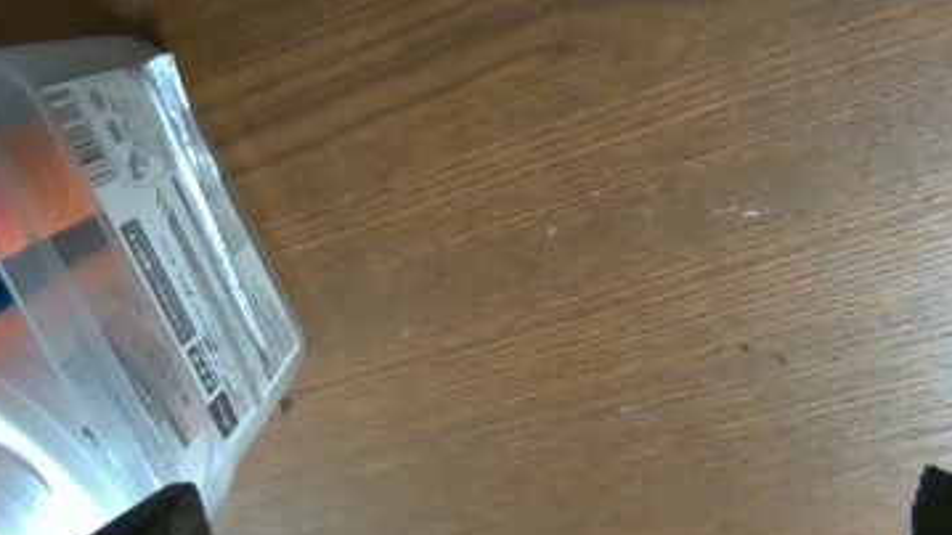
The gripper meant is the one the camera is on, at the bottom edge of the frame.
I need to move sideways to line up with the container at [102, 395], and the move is eighty-five millimetres to the left.
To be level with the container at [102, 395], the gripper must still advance sixty-eight millimetres.
